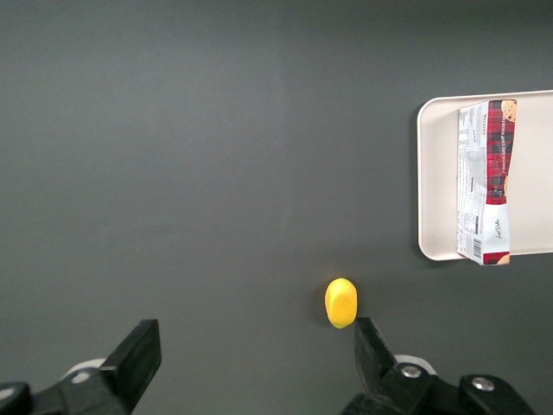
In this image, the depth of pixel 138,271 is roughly 57.0 cm.
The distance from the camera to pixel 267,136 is 54.3 cm.
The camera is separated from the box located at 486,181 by 49.9 cm.
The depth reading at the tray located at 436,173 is 55.4 cm.
